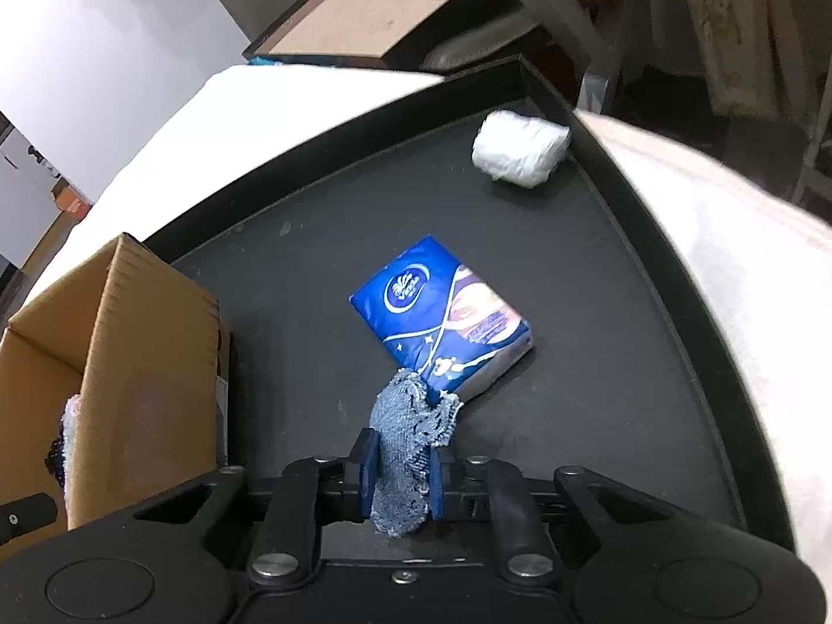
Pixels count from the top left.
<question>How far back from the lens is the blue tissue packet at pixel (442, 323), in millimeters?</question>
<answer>~171 mm</answer>
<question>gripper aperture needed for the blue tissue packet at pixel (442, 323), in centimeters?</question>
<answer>~4.8 cm</answer>
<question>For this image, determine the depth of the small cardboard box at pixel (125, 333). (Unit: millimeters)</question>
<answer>~154 mm</answer>
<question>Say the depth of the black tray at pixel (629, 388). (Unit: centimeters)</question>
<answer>~15.3 cm</answer>
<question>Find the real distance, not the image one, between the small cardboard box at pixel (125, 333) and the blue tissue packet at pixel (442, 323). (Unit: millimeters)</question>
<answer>~132 mm</answer>
